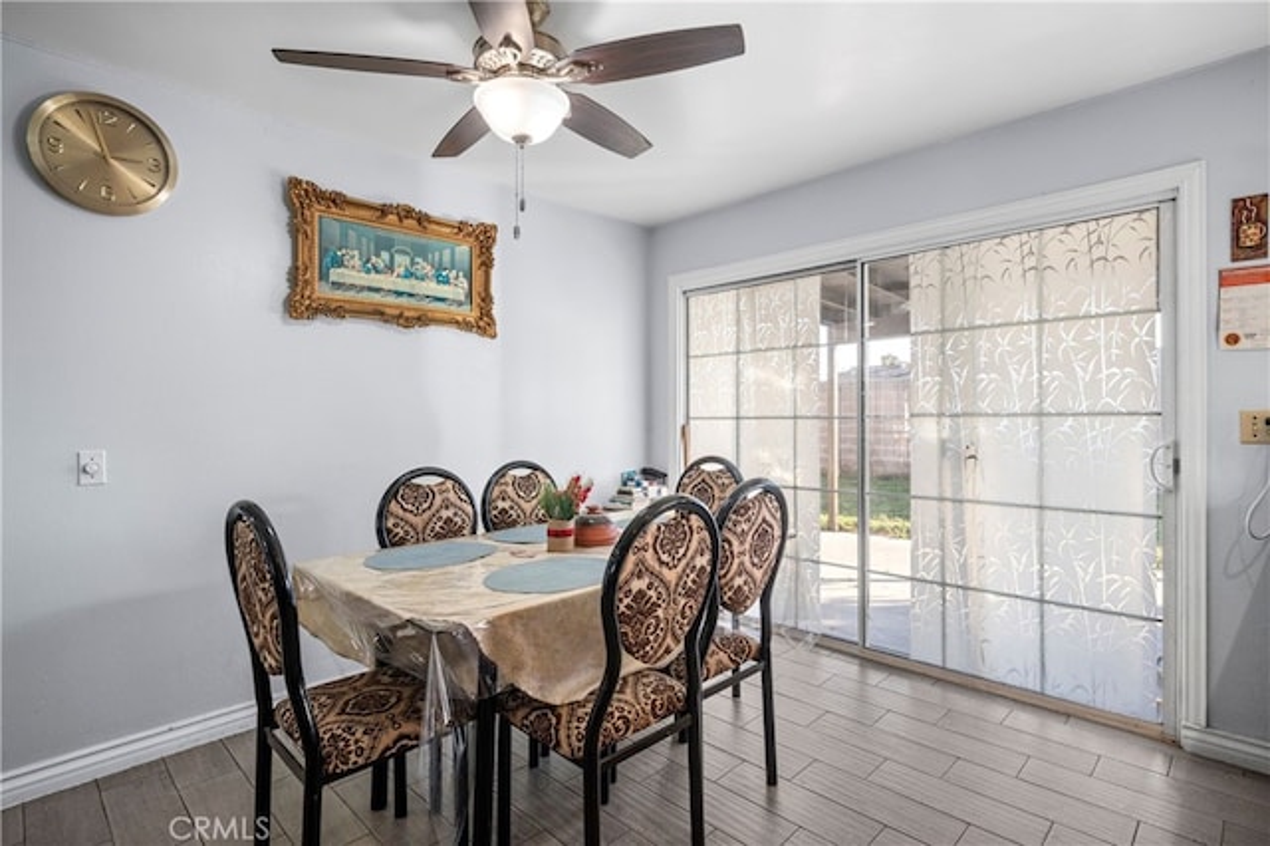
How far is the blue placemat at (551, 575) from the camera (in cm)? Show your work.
Endpoints: (483, 582), (605, 570)
Actual span ≈ 35.9 cm
Apparent span = √((605 − 483)² + (582 − 570)²) = 123 px
Focal length ≈ 620 px
Distance = focal length × actual span ÷ apparent span = 620 × 35.9 ÷ 123 = 181.0 cm
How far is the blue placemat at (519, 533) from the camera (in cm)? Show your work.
Endpoints: (486, 536), (546, 533)
Actual span ≈ 23.6 cm
Apparent span = √((546 − 486)² + (536 − 533)²) = 60 px
Distance = focal length × actual span ÷ apparent span = 620 × 23.6 ÷ 60 = 243.9 cm
